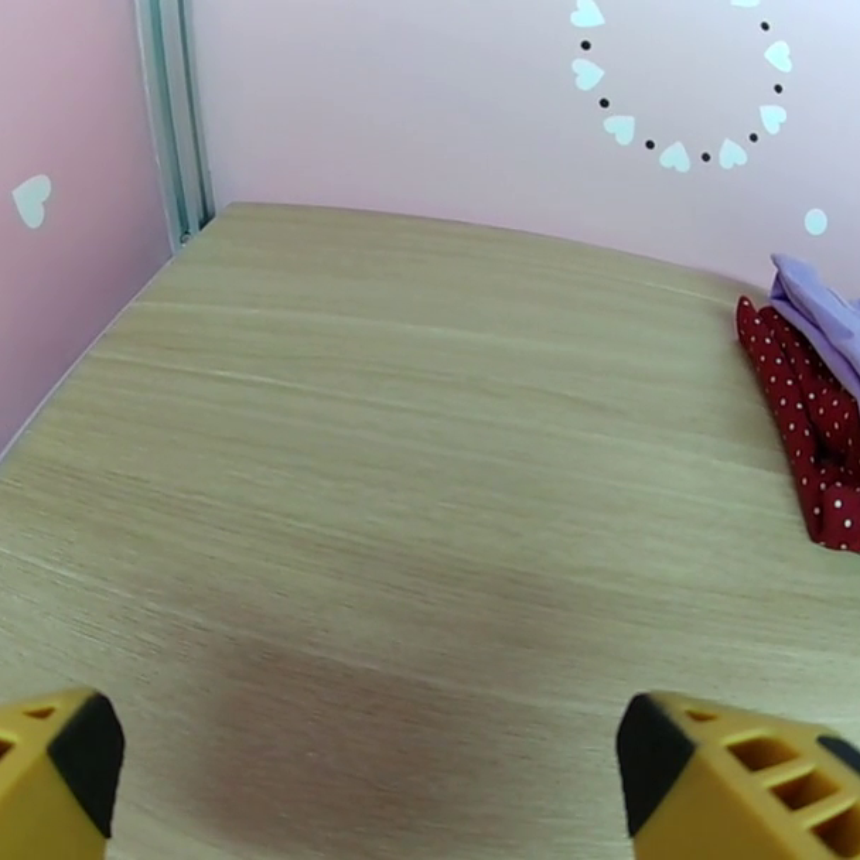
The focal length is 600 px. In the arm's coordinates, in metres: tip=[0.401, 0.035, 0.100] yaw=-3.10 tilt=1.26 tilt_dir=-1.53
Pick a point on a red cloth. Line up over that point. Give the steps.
Red cloth: at (831, 446)
Spot straight below the gripper: (374, 811)
Offset right in the image ≈ 0.226 m
Offset up in the image ≈ 0.121 m
Image right, in the arm's axes = (cos(yaw), sin(yaw)) = (cos(-3.10), sin(-3.10)) = (-0.999, -0.042)
Image up, in the arm's axes = (-sin(yaw), cos(yaw)) = (0.042, -0.999)
Move = offset right × image right + offset up × image up = 0.226 × (-0.999, -0.042) + 0.121 × (0.042, -0.999) = (-0.221, -0.130) m
Target = tip + move = (0.401, 0.035) + (-0.221, -0.130) = (0.180, -0.095) m
Distance to move = √((-0.221)² + (-0.130)²) = 0.256 m
Already lined up (within 0.02 m)? 0.256 ≥ 0.02, so no
